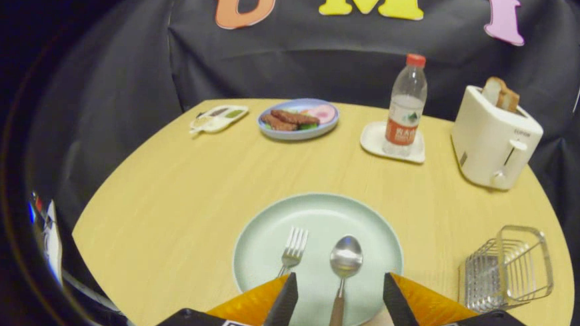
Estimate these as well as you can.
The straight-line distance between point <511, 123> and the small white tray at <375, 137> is 295mm.
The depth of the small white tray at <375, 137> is 446mm.
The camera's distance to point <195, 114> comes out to 735mm.
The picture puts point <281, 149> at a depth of 447mm.
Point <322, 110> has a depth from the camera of 557mm.
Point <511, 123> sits 187mm from the camera.
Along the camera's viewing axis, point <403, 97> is 304mm out.
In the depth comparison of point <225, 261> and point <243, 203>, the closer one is point <225, 261>.
